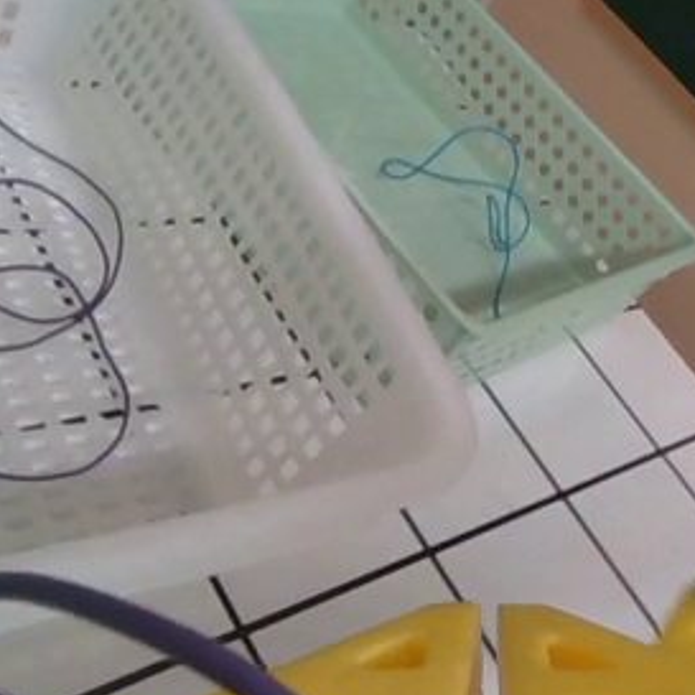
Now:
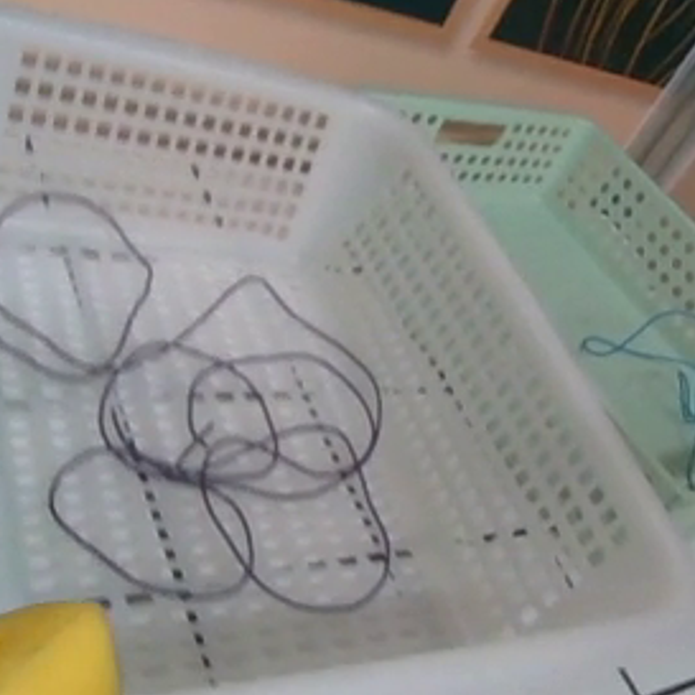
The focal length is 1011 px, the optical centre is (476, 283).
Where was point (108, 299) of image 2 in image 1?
out of view
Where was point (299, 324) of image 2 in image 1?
[24, 147]
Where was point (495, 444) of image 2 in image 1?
[252, 277]
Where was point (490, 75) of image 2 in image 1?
out of view
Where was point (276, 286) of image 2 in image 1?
out of view
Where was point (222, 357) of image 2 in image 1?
out of view
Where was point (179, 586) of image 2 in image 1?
out of view
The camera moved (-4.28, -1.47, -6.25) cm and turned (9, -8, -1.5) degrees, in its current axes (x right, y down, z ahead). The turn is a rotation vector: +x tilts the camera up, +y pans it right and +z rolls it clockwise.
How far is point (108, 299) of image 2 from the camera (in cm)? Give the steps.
Match in image 1: out of view, so can't triangulate
Depth ~ 49.3 cm
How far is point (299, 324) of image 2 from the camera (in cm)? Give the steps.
Match in image 1: (24, 147)
Lens distortion: small
Without the rotation = (24, 147) rotated by (-9, 8, 1.5) degrees = (189, 300)
Parallax in x = 189 - 299 = -110 px
Pixels from centre = 189 - 476 = -287 px
Depth = (focal length * move right - pixels from centre * move ahead) / parallax = (1011 * (-4.28) - (-287) * (-6.25)) / (-110) = (-4327.08 - 1793.75) / (-110) = -6120.83 / (-110) = 55.6 cm
